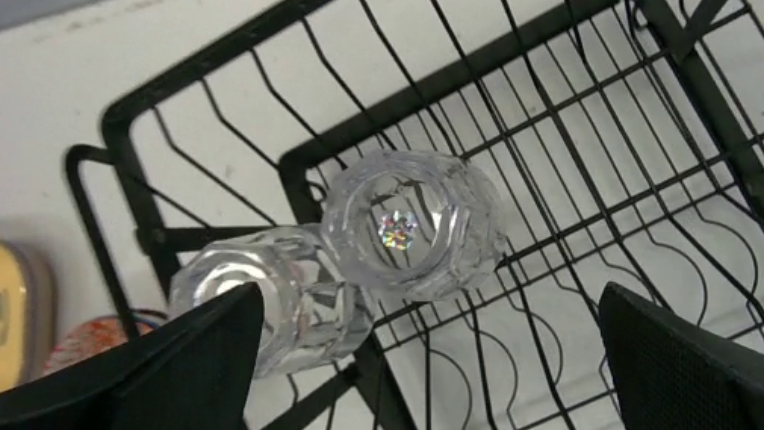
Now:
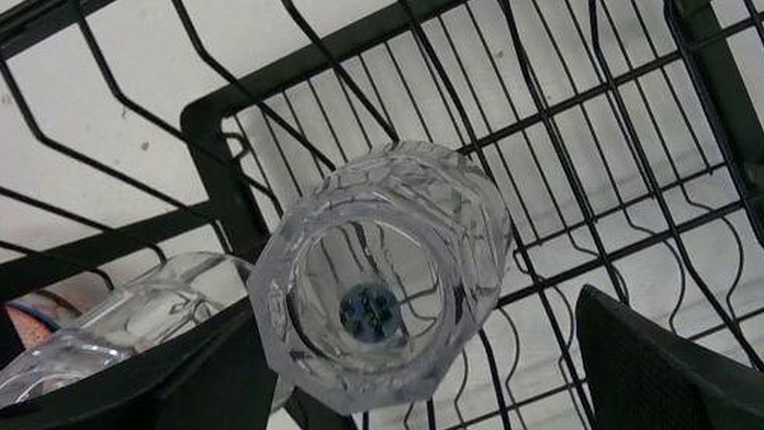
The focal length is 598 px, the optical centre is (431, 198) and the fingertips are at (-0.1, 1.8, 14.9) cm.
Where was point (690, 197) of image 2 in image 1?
[704, 216]
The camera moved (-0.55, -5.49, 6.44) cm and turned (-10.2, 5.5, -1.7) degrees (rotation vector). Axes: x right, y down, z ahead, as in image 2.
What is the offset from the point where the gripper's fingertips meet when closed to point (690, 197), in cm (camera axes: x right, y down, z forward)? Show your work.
Match in image 1: (704, 216)
Lens distortion: small
With the camera's turn undone = (704, 216) rotated by (10.2, -5.5, 1.7) degrees = (640, 117)
Parallax in y = 117 - 197 = -80 px
Pixels from centre = 117 - 198 = -81 px
Depth = (focal length * move down - pixels from centre * move ahead) / parallax = (598 * (-5.49) - (-81) * 6.44) / (-80) = (-3283.02 - (-521.64)) / (-80) = -2761.38 / (-80) = 34.5 cm
Right of the camera ~ 15.1 cm
Down from the camera ~ -0.1 cm
From the fingertips = (right, down, depth) - fingertips = (15.1, -0.1, 34.5) - (-0.1, 1.8, 14.9) = (15.2, -1.9, 19.6) cm
Between the fingers? no
